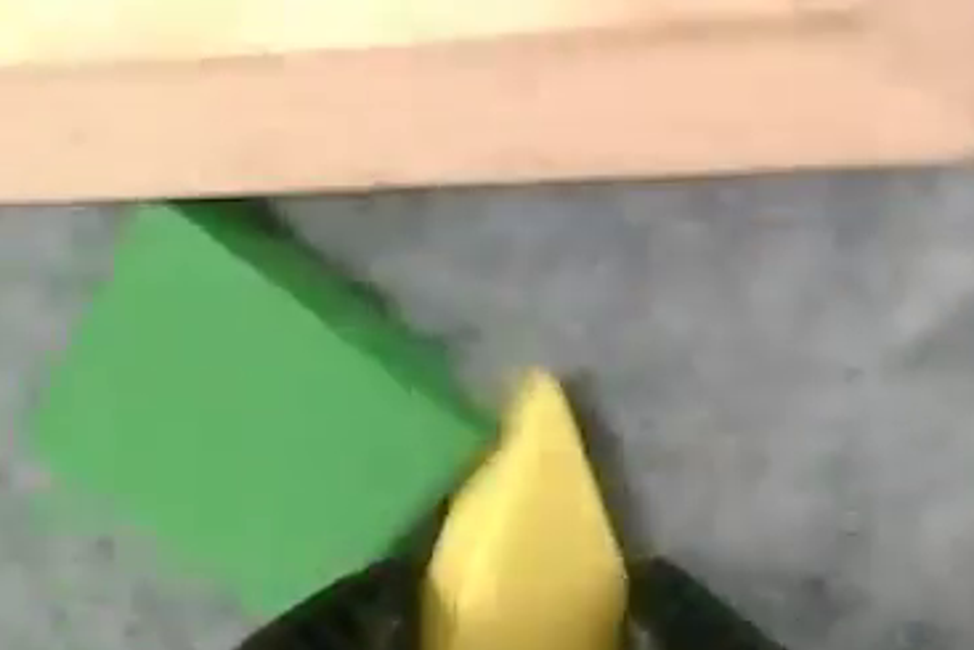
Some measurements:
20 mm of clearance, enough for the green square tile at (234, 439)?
no
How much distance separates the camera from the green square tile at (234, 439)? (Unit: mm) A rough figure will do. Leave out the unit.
119
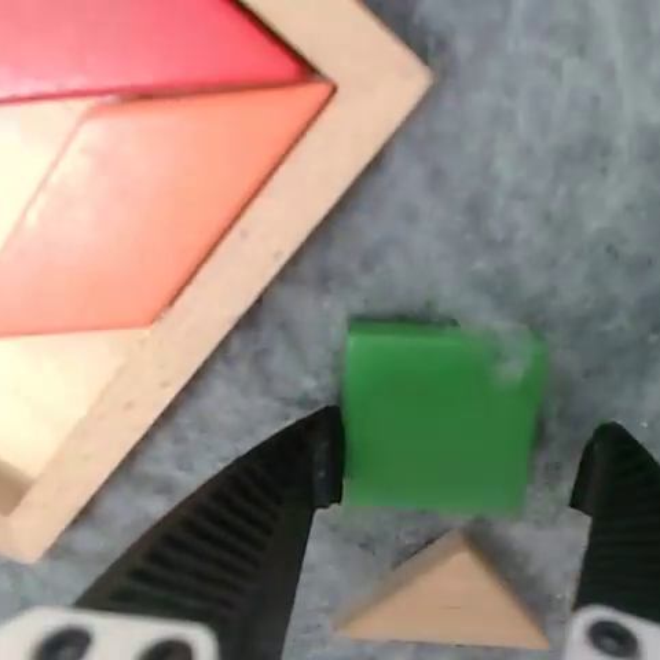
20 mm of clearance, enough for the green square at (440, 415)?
no
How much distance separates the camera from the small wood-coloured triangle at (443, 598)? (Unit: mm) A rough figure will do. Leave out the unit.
131
